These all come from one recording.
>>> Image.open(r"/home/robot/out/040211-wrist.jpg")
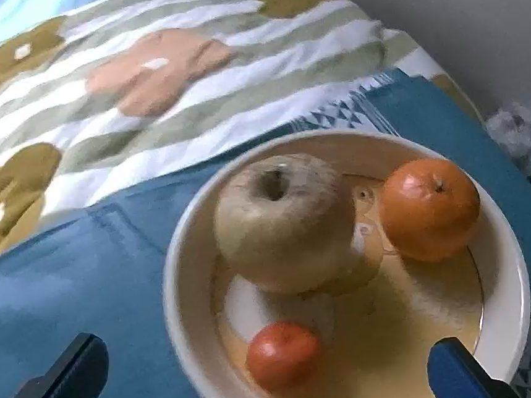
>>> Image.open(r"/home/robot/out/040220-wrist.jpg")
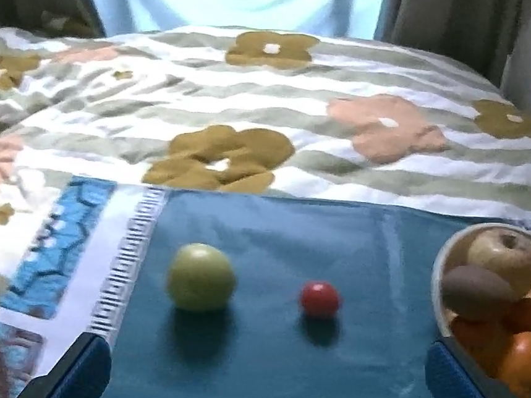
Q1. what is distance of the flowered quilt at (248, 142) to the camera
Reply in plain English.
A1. Looking through the camera, the flowered quilt at (248, 142) is about 76.0 cm away.

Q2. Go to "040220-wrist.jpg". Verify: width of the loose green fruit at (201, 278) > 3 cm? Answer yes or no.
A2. yes

